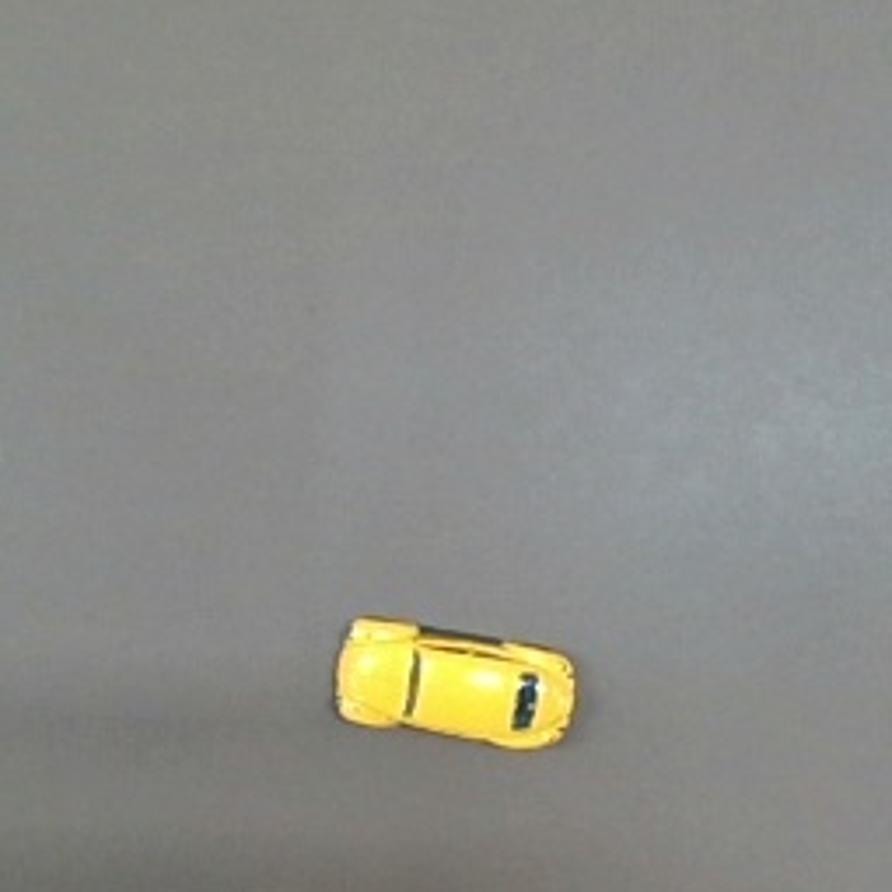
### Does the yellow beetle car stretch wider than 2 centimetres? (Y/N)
Y

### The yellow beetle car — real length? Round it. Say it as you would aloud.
Ten centimetres

